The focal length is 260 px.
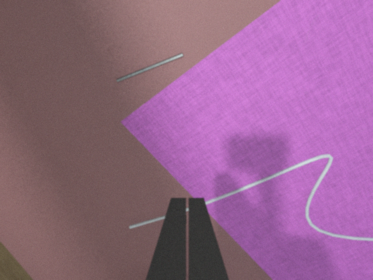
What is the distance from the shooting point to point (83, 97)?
0.262m

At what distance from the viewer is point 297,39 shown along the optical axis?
0.750ft

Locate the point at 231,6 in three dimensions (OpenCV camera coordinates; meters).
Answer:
(0.038, -0.112, 0.217)

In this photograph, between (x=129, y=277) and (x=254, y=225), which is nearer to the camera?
(x=254, y=225)

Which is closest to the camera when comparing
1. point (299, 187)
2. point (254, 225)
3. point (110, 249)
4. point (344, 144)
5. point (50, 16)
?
point (50, 16)

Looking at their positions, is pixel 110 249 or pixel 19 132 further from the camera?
pixel 110 249

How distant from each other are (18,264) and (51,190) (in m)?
0.280

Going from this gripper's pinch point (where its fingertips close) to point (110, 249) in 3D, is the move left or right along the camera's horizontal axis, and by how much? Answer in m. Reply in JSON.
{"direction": "left", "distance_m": 0.112}

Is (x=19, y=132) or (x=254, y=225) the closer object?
(x=19, y=132)

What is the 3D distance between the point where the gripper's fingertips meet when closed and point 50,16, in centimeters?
21.9

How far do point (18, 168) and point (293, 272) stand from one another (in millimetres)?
406

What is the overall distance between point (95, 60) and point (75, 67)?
0.068 feet

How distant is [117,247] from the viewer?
374 millimetres

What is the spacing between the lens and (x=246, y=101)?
258mm

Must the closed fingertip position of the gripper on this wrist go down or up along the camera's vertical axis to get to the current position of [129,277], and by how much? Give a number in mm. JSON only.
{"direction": "down", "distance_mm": 190}

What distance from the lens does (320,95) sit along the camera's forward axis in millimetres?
253

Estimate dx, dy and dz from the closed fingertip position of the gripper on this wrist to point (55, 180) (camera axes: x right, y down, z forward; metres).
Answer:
(-0.161, 0.022, 0.214)

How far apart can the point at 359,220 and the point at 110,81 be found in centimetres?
34.5

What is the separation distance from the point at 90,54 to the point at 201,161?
0.158 meters

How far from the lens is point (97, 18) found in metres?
0.226

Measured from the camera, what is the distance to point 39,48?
24.0 centimetres

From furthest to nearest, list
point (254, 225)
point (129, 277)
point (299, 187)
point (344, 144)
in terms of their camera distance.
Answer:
point (129, 277) → point (254, 225) → point (299, 187) → point (344, 144)

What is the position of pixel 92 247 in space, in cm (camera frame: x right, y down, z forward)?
(-13.7, 15.6, 37.7)

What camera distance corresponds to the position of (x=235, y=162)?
295 millimetres

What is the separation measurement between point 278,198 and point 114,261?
260 millimetres

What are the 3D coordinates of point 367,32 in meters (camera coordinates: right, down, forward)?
(0.156, -0.093, 0.223)

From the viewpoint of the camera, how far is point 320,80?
0.804ft
